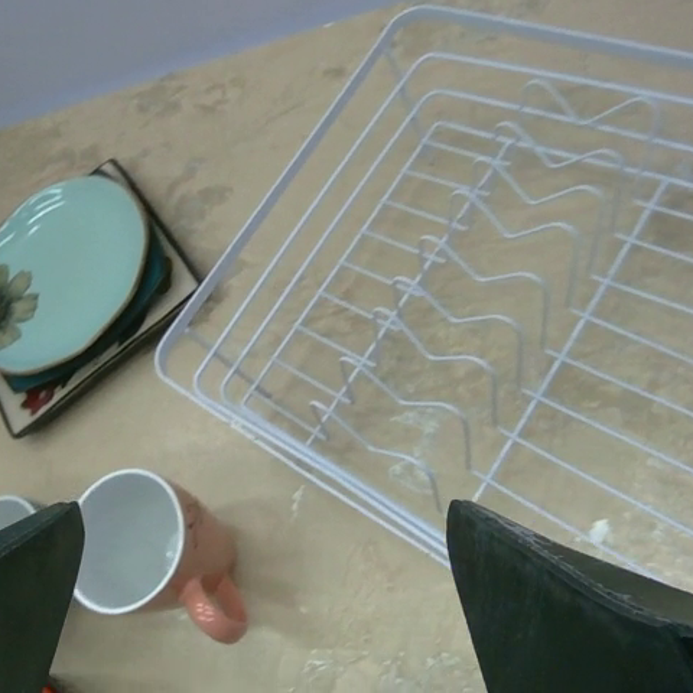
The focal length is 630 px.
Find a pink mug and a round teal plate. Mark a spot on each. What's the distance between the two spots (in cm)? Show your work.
Pink mug: at (184, 542), depth ≈ 34.4 cm
Round teal plate: at (48, 289), depth ≈ 56.8 cm
Offset across the image ≈ 22.3 cm
Depth offset = 56.8 − 34.4 = 22.4 cm
Distance = √(offset across the image² + depth offset²) = √(22.3² + 22.4²) = 31.6 cm
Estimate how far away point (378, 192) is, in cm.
51.4
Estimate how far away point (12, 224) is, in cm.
60.6
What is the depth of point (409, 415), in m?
0.432
